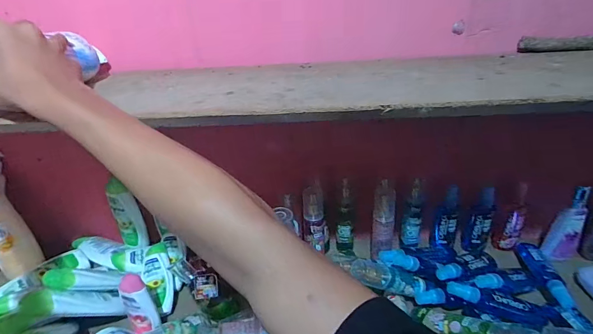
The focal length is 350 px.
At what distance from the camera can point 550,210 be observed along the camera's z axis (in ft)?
2.058

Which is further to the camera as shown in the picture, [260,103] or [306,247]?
[260,103]

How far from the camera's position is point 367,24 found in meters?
0.621

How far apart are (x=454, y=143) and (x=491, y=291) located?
0.815 ft

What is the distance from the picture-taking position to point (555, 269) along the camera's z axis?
0.596m

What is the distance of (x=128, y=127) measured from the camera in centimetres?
29.6

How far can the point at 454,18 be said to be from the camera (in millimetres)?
541

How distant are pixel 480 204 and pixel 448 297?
18.2 centimetres

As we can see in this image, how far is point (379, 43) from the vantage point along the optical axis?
62.4cm

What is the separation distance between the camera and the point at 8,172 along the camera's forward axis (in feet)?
2.271

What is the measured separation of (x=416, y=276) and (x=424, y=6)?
0.427m

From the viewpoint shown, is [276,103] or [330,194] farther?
[330,194]

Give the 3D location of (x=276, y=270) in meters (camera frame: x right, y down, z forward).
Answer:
(-0.015, 0.074, 0.251)

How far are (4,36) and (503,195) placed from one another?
779mm

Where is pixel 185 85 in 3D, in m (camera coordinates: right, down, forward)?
(-0.145, -0.107, 0.464)

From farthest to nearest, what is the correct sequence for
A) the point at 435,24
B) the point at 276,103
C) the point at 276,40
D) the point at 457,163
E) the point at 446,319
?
the point at 276,40 > the point at 457,163 > the point at 435,24 > the point at 446,319 > the point at 276,103

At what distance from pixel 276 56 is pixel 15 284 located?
0.639m

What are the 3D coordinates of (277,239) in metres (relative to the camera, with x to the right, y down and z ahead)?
(-0.014, 0.054, 0.262)

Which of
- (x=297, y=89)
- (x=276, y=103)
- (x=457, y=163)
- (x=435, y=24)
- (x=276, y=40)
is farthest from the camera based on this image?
(x=276, y=40)

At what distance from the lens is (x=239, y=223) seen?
0.851 feet

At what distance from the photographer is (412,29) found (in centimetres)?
58.7

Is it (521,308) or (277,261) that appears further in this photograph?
(521,308)

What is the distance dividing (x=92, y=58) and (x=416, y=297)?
597 mm
